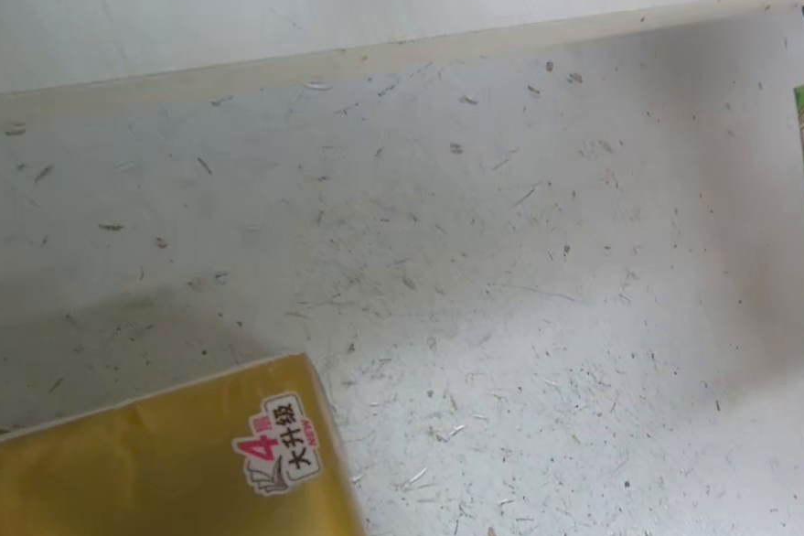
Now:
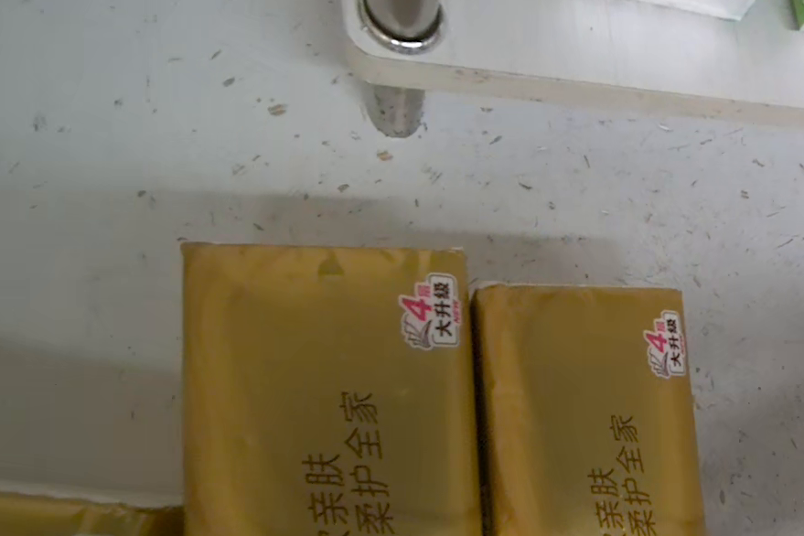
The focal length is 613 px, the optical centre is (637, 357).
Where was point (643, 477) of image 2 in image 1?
out of view
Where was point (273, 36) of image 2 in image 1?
out of view
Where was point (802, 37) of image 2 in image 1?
out of view
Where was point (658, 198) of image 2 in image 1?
[329, 187]
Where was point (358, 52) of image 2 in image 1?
out of view
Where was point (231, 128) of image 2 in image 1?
out of view
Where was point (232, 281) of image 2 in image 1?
out of view
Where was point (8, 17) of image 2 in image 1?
out of view
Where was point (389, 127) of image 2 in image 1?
out of view
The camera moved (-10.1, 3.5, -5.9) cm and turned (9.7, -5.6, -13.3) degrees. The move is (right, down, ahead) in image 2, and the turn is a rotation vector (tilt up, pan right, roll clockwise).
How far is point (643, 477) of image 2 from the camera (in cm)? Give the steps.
In image 1: out of view, so can't triangulate
Depth by eye: about 21.8 cm
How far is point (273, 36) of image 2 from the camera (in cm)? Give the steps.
In image 1: out of view, so can't triangulate
Depth by eye: about 27.0 cm
